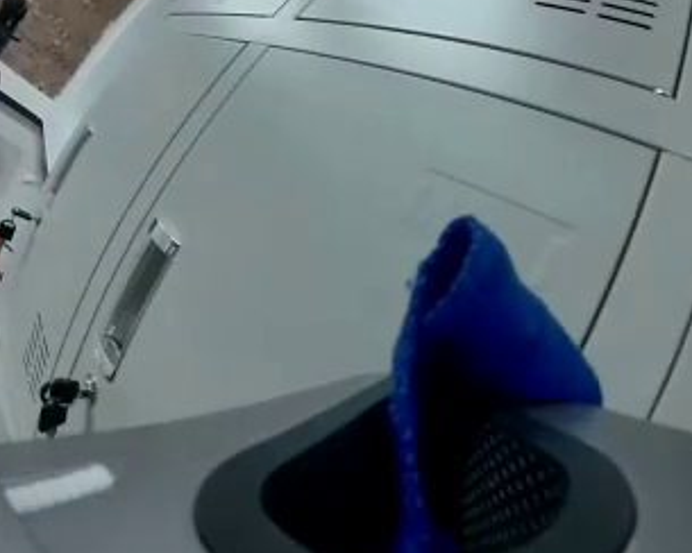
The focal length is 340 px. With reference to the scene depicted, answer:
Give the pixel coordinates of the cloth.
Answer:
(475, 329)

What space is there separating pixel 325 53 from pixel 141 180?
0.567 feet

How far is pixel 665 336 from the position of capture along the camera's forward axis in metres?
0.083

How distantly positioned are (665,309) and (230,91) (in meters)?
0.282

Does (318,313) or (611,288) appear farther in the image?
(318,313)

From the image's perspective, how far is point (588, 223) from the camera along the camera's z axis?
10.2 cm

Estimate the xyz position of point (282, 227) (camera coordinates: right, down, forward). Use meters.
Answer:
(-0.031, -0.023, 0.169)

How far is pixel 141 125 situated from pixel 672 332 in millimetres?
390

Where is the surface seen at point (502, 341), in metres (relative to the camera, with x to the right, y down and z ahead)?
(0.038, 0.017, 0.080)

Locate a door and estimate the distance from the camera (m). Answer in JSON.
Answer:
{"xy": [373, 205], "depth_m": 0.147}

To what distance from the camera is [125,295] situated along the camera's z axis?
0.225m

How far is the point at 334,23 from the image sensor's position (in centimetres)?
19.5

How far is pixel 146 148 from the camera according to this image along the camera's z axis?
26.5 cm

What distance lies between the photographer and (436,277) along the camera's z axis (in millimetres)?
87

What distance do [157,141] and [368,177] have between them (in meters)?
0.207

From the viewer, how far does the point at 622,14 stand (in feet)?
0.334

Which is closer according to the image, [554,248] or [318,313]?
[554,248]

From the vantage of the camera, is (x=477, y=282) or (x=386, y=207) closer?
(x=477, y=282)

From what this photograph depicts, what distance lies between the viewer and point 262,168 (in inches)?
7.37
